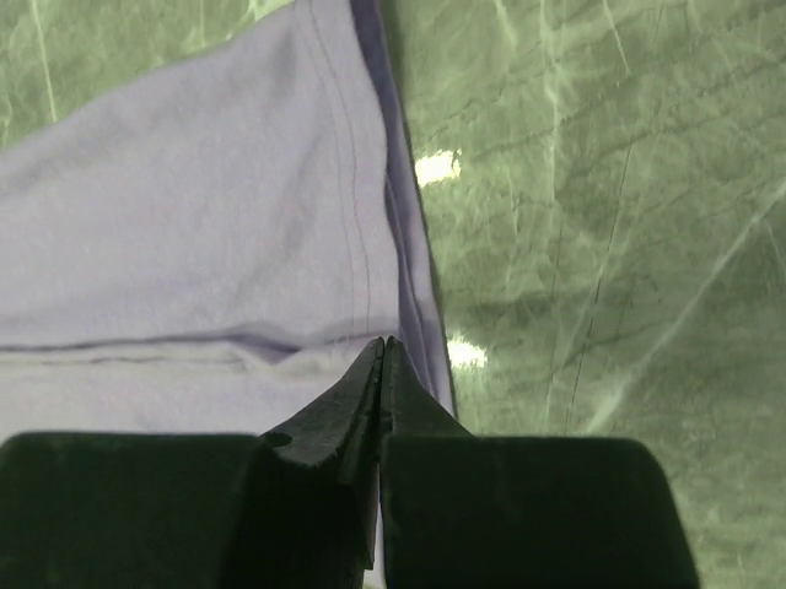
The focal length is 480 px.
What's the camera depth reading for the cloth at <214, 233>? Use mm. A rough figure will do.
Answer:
201
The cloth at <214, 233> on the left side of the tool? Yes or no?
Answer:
Yes
